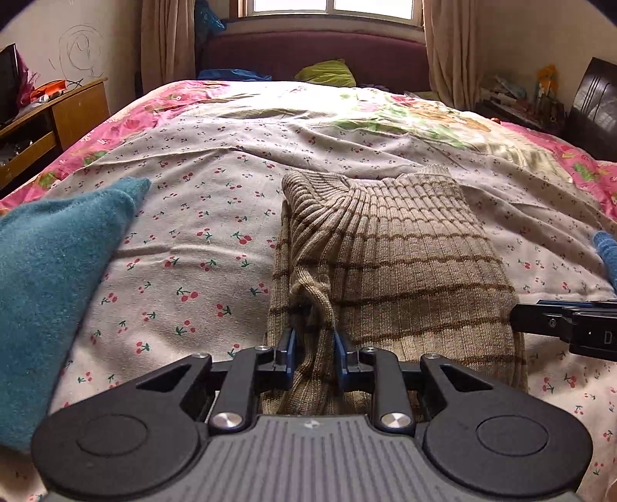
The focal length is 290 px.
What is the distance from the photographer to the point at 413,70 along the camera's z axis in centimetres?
157.5

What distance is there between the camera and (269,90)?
2.787 feet

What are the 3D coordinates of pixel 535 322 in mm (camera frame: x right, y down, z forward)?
(135, 33, 132)

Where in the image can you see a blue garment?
(607, 251)

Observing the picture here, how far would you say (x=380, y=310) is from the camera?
17.3cm

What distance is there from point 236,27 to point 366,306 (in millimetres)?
2373

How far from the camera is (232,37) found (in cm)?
153.7

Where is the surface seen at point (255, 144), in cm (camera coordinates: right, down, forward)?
(-8.2, -18.3, 39.5)

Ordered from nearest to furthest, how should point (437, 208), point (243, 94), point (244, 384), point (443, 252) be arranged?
point (244, 384)
point (443, 252)
point (437, 208)
point (243, 94)

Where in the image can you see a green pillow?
(328, 73)

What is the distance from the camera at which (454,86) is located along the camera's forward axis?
1.431 meters

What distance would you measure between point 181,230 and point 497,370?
28.1 cm

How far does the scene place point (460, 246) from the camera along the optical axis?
196 millimetres

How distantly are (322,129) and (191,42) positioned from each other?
192.2cm

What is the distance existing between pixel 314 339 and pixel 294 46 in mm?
2114

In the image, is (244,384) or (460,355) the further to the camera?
(460,355)

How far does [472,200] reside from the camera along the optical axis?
1.136ft

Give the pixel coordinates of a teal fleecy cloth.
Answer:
[50,278]

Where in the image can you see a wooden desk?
(58, 112)

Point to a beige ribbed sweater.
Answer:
(405, 263)

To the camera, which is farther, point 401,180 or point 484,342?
point 401,180

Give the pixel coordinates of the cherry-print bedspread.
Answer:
[185,270]

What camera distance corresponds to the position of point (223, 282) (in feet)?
0.720
